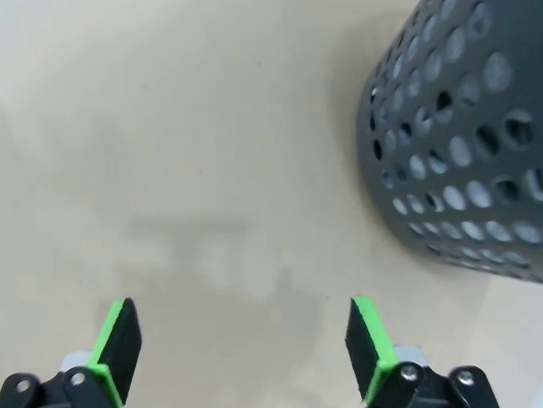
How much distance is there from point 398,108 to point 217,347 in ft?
0.670

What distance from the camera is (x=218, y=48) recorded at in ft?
0.913

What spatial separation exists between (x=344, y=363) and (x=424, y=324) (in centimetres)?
8.3

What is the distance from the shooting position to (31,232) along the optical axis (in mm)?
228

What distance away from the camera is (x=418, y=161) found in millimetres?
208

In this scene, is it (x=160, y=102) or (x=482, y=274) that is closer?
(x=160, y=102)

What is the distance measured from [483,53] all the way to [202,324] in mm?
237

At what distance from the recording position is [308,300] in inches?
10.80

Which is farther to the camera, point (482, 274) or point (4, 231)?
point (482, 274)

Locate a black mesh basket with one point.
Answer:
(481, 143)

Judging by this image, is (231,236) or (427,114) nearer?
(427,114)

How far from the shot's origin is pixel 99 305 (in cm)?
23.6

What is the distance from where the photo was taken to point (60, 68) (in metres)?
0.245

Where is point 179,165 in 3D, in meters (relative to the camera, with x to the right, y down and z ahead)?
(-0.066, -0.028, 0.261)

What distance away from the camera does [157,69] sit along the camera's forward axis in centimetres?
26.4

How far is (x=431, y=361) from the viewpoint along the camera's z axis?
0.297 metres

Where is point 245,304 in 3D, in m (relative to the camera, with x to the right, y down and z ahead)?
(-0.018, 0.073, 0.262)

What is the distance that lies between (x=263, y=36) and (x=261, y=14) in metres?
0.023
